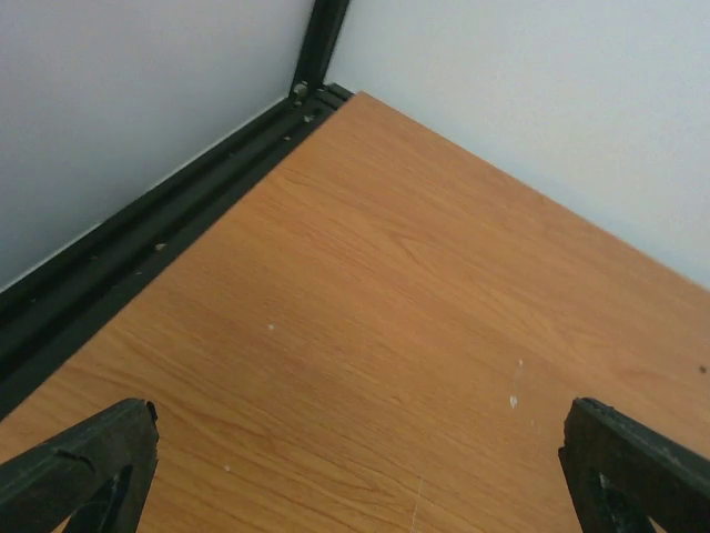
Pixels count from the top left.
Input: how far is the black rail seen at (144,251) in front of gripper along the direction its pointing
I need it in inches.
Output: 6.8
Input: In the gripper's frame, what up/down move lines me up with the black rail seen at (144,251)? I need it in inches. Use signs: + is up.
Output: -1.2
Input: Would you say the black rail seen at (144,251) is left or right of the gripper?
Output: left
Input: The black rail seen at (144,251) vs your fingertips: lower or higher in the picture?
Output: higher
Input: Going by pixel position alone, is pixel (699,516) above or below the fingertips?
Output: below
